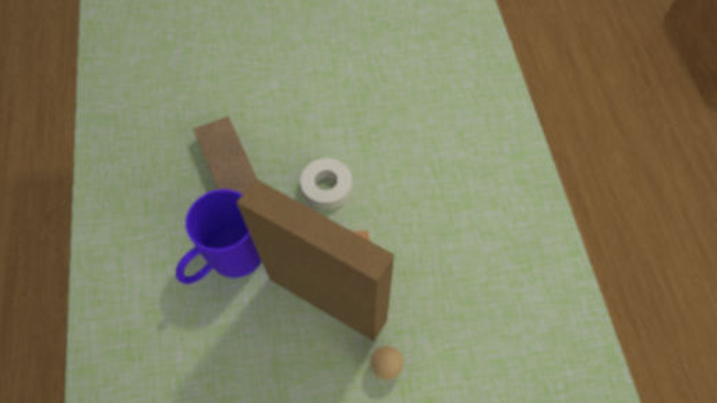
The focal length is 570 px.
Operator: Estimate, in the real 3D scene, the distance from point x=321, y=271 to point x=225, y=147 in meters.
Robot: 0.307
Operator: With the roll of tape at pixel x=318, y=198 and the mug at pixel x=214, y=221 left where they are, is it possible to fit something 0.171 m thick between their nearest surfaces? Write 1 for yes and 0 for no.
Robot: 0
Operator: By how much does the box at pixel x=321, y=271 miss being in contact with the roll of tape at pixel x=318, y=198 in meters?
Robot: 0.090
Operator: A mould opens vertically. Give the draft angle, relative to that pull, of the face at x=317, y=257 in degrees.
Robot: 0
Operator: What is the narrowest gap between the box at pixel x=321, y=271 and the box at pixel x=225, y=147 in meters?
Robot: 0.101
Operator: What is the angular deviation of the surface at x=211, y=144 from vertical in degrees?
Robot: 90
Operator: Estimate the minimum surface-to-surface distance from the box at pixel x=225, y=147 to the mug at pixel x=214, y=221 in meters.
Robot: 0.024
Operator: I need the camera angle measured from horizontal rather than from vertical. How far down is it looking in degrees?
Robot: 61
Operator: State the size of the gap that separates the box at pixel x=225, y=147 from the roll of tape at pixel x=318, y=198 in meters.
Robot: 0.053
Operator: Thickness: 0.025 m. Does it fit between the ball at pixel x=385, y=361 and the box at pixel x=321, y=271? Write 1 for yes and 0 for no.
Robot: 0
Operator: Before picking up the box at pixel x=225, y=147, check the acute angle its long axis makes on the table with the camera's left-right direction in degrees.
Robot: 65
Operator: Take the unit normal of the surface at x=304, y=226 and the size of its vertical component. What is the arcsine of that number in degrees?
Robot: 90
